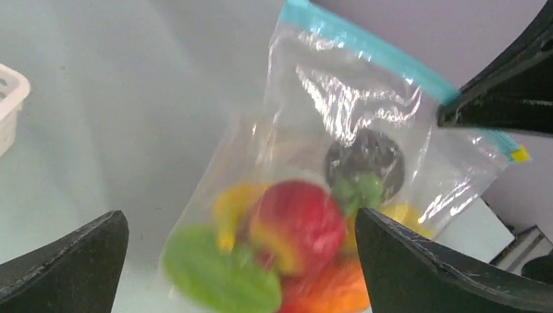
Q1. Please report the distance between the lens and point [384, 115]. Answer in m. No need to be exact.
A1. roughly 0.29 meters

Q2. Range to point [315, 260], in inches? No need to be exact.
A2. roughly 11 inches

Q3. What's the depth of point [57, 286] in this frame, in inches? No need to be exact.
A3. roughly 4 inches

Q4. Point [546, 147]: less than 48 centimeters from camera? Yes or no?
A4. no

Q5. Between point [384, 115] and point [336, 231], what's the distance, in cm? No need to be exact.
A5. roughly 9 centimeters

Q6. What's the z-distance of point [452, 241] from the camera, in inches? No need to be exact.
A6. roughly 24 inches

